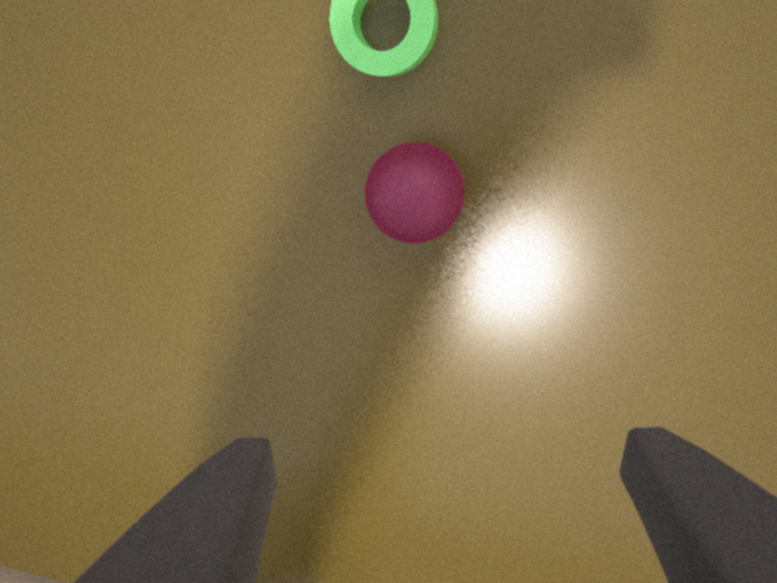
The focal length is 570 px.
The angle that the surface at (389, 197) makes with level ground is 21 deg.
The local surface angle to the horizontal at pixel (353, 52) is 0 deg.
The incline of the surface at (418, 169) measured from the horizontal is 38 deg.
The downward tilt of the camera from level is 68 deg.
